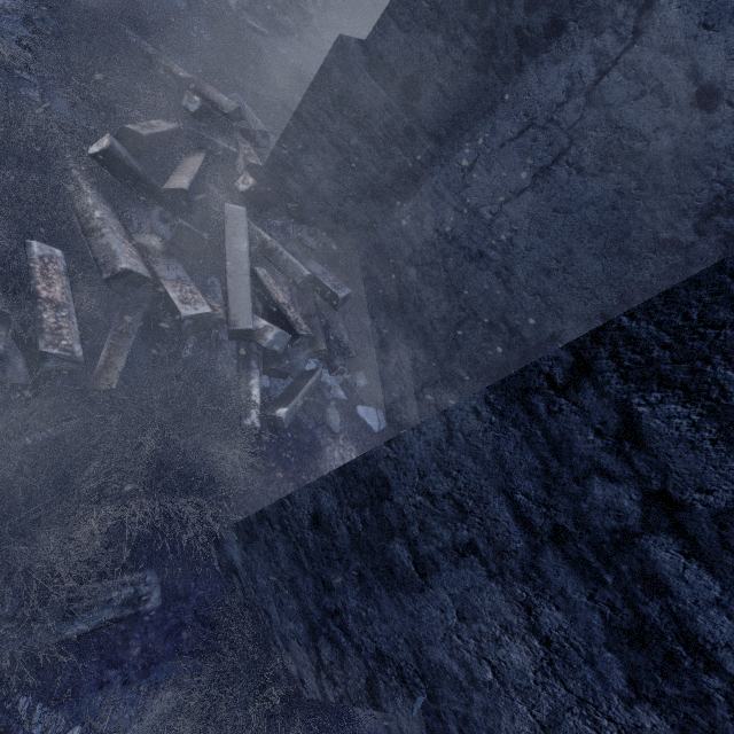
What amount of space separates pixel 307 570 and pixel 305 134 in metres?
4.18

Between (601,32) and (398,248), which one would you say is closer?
(601,32)

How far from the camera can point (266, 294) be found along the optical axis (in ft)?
12.6

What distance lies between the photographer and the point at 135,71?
4301 mm

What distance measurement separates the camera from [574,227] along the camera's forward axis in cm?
320

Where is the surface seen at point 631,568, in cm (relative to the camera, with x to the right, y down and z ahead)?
(78, 59, 108)

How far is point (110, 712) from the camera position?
1.96 metres

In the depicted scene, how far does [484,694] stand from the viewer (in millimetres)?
1442

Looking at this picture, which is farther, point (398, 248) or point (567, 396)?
point (398, 248)

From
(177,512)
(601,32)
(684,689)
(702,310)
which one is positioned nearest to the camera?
(702,310)

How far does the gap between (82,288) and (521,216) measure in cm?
373

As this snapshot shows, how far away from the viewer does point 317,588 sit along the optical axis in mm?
1996

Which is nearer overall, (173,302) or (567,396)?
(567,396)

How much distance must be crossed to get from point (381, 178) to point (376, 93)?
30.2 inches

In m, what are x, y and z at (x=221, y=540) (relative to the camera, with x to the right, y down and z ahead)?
(-1.02, 1.22, 2.57)

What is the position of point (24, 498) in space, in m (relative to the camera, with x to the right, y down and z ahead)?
(-1.82, 0.70, 1.95)

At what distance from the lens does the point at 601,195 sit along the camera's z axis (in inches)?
120

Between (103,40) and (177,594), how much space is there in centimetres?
588

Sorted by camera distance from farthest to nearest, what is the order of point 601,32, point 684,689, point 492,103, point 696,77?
point 492,103
point 601,32
point 696,77
point 684,689

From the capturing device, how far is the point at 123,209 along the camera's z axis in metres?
3.24

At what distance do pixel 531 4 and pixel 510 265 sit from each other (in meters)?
2.10

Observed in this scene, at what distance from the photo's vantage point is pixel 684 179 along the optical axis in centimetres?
274

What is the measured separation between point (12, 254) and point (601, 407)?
349 centimetres
